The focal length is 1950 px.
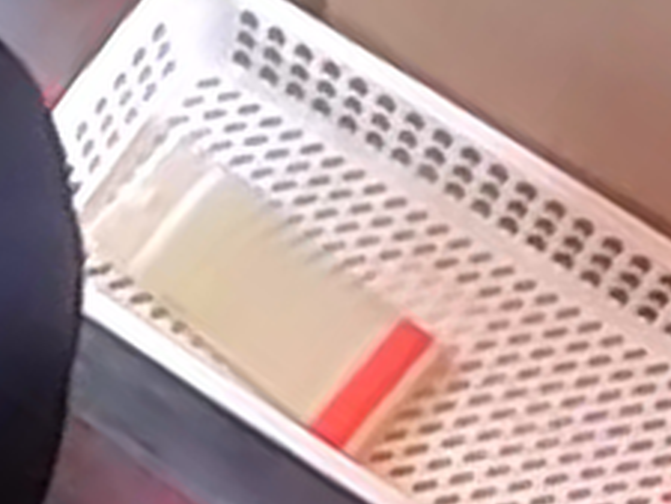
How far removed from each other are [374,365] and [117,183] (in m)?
0.110

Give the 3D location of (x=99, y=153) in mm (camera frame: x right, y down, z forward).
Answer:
(-82, -34, 678)

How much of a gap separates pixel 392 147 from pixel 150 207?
88 millimetres

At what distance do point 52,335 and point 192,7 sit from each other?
0.215 m

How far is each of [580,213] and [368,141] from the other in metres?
0.078

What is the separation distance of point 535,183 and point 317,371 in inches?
3.92

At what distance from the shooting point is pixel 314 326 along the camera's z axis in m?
0.684

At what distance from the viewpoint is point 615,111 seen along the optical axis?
624 millimetres

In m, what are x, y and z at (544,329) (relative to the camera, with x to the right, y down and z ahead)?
(0.073, 0.027, 0.686)

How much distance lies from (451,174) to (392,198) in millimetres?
23

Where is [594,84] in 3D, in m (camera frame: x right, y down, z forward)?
(0.082, -0.053, 0.621)

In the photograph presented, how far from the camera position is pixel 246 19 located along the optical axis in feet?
2.235

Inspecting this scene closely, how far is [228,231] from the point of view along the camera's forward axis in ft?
2.269

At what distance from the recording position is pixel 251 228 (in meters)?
0.693

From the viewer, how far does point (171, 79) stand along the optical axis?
68.9cm

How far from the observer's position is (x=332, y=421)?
2.185 feet

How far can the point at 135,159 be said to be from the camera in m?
0.685

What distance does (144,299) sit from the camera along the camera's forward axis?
0.668m
